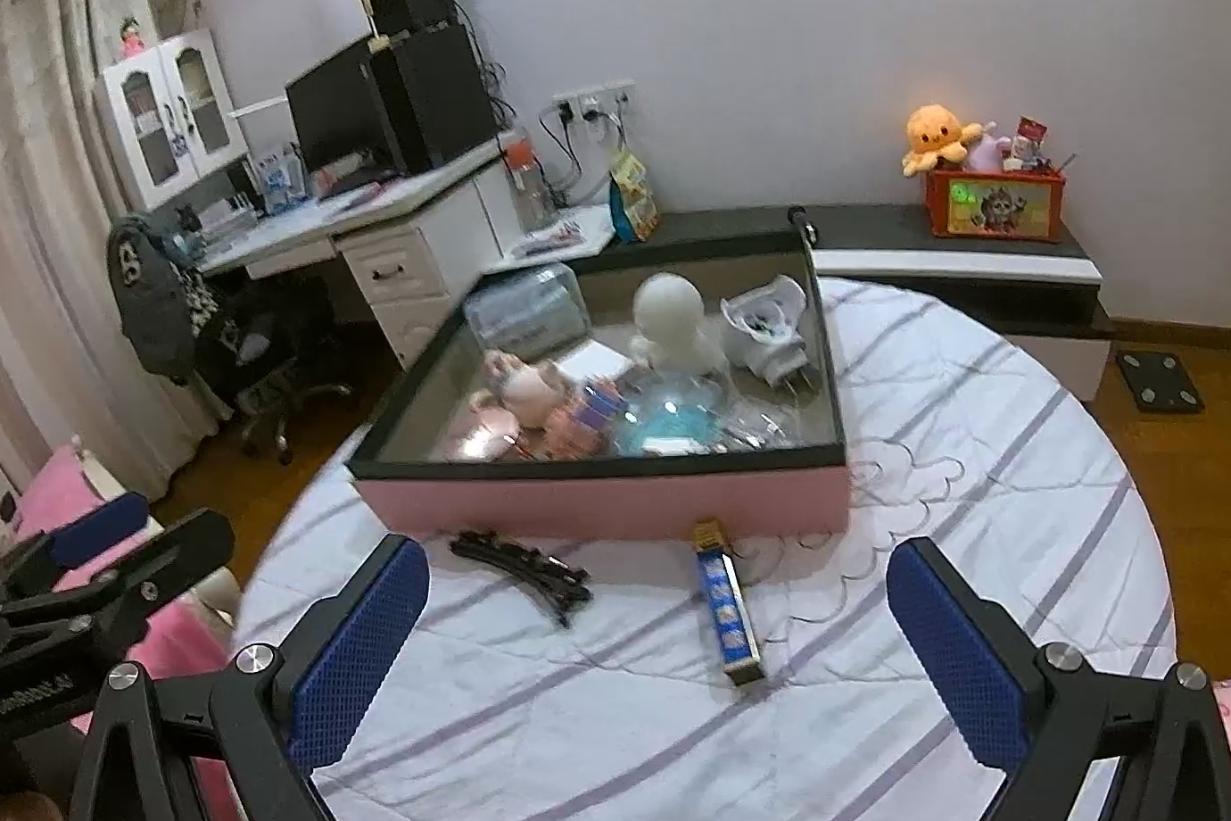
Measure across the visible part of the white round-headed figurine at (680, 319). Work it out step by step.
True size: about 5.8 cm
Edges: (677, 371), (683, 277)
Size in pixels = sqrt((683 - 677)^2 + (371 - 277)^2) = 94 px
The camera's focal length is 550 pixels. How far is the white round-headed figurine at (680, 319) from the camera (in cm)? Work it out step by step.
Depth = focal length * true size / size in pixels = 550 * 5.8 / 94 = 33.9 cm
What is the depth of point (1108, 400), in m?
1.074
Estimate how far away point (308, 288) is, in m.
1.738
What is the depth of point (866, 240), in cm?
113.7
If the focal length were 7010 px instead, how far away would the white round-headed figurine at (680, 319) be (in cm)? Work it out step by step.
Depth = focal length * true size / size in pixels = 7010 * 5.8 / 94 = 432.5 cm
